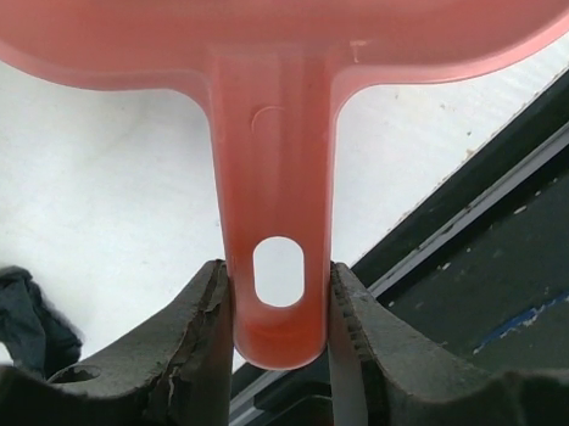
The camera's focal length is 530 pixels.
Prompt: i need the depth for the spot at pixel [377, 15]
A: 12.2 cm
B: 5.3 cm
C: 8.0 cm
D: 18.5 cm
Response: A

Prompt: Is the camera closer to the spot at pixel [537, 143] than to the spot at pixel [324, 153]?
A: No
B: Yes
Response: A

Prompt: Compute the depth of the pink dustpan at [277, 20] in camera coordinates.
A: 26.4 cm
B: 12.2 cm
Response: B

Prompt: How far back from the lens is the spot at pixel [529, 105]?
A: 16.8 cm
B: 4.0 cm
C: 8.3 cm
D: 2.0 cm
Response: A

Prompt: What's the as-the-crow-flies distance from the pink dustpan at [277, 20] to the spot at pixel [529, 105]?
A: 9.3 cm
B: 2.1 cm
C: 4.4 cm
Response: A

